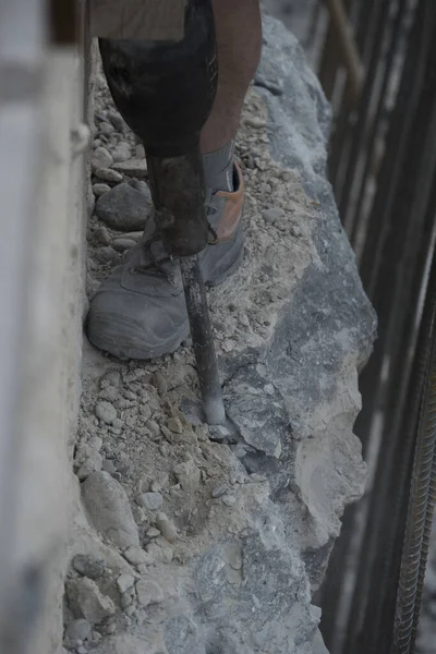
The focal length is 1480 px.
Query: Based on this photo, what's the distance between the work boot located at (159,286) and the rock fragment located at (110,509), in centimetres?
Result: It comes to 31.5 centimetres.
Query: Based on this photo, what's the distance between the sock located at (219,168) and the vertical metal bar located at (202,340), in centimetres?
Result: It comes to 22.9 centimetres.
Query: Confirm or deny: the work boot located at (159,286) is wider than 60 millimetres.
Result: Yes.
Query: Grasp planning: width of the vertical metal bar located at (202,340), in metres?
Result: 0.024 metres or so.
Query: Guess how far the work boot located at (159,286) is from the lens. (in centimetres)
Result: I'd estimate 179.2 centimetres.
